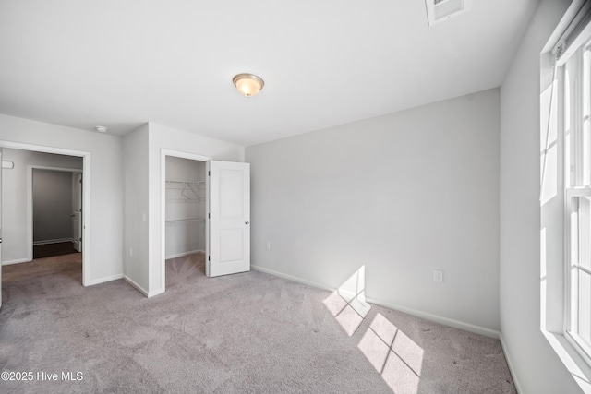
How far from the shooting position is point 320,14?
1.31 meters

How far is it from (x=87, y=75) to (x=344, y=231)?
310 cm

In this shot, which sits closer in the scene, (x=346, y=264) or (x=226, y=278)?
(x=346, y=264)

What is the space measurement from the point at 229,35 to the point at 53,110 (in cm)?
271

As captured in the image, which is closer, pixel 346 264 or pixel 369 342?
pixel 369 342

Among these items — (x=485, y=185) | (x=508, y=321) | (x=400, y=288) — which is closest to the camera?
(x=508, y=321)

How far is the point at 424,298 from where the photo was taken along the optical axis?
2.53m

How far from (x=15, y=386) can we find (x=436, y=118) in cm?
419

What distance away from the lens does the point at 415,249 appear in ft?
8.47

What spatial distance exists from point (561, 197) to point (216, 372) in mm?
2454

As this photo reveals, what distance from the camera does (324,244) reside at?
336 cm

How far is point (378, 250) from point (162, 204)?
118 inches

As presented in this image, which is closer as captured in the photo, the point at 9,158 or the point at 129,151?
the point at 129,151

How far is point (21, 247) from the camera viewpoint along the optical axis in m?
4.57

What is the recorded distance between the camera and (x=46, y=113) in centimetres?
279

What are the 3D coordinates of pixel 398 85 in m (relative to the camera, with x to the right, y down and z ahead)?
(0.95, -1.03, 2.12)

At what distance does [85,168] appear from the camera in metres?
3.48

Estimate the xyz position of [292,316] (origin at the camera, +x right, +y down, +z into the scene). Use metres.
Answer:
(-0.04, 1.35, 2.59)

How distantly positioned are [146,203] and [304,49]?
9.49 ft

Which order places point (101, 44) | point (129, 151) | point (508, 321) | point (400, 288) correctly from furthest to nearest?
point (129, 151), point (400, 288), point (508, 321), point (101, 44)

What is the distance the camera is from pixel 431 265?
2486 millimetres

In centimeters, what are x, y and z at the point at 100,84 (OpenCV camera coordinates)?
(-178, -103, 210)

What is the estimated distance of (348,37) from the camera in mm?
1495
